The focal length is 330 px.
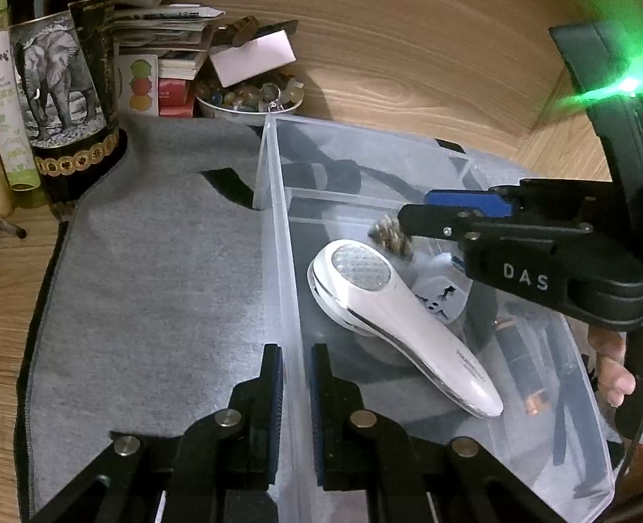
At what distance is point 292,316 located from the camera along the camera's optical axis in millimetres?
111

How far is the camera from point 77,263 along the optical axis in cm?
16.8

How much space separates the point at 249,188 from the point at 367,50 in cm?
23.8

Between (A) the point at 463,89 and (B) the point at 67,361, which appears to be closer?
(B) the point at 67,361

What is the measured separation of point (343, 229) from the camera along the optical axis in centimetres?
25.0

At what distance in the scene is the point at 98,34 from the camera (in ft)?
0.397

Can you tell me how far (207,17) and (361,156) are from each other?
16.3 centimetres

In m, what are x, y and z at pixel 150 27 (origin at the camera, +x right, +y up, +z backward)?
(-0.118, 0.169, -0.168)

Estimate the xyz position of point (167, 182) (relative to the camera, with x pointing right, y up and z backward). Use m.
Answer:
(-0.118, 0.063, -0.231)

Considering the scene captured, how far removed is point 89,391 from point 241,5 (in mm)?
365

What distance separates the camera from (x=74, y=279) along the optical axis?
16.3 cm

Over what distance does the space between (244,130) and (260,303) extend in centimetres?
16.0

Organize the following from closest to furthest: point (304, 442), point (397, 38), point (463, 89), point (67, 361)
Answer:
point (304, 442) → point (67, 361) → point (397, 38) → point (463, 89)

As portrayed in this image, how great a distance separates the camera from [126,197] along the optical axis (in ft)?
0.678

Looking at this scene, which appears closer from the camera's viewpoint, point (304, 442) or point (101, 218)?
point (304, 442)

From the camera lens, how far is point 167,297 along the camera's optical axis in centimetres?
17.8

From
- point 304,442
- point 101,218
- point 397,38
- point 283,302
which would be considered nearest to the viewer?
point 304,442

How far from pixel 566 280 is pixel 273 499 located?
0.503 feet

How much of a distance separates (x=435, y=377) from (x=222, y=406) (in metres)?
0.116

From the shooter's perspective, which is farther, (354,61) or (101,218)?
(354,61)

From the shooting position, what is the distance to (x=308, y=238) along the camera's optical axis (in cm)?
23.7

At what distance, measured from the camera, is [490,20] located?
30.5 cm

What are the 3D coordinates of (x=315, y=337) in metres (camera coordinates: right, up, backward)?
(-0.003, -0.044, -0.188)
